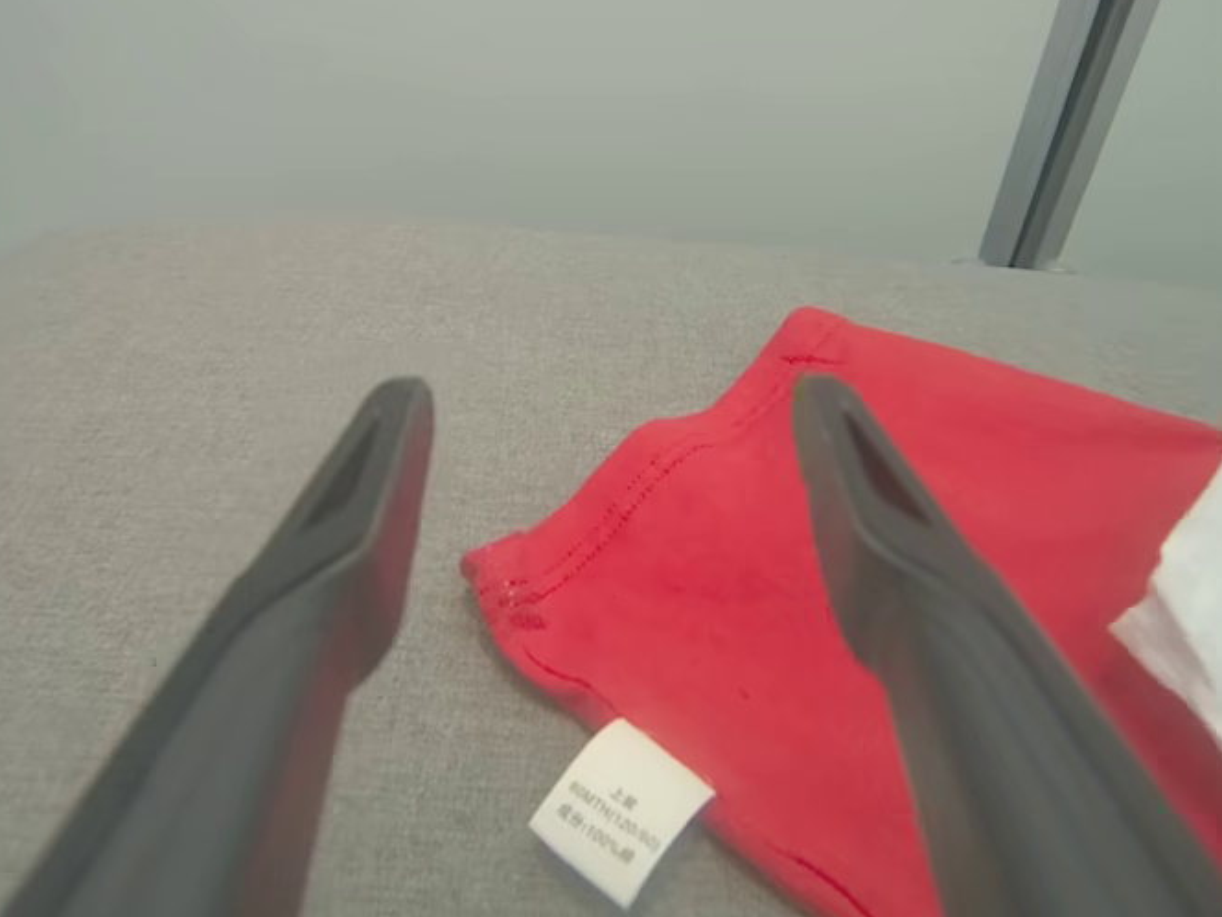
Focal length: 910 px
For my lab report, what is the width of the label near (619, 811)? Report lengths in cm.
Approximately 2.5 cm
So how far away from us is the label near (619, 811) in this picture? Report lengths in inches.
Approximately 7.0 in
